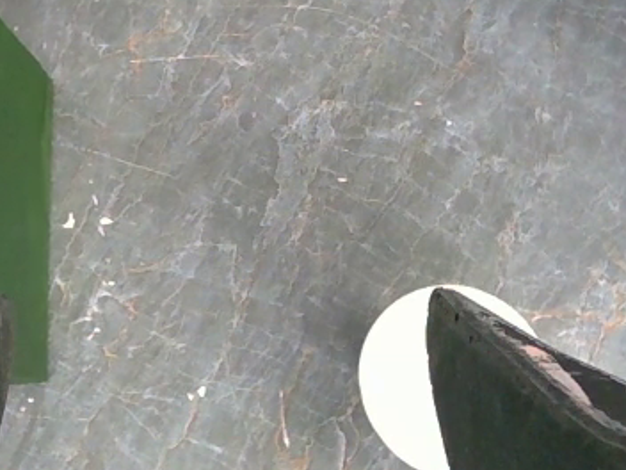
(1) Straight-line distance, pixel [125, 403] to pixel [525, 316], in inches? Leave out the unit.
Solution: 10.0
(2) Straight-line distance, pixel [185, 221] to pixel [328, 93], in inches? Leave out the unit.
Solution: 5.1
(3) Straight-line distance, pixel [244, 164] to pixel [536, 453], in inches? Leave out the unit.
Solution: 16.7
(4) What's the camera depth reading for pixel [125, 403], in inches? Leave out the unit.
Solution: 18.8
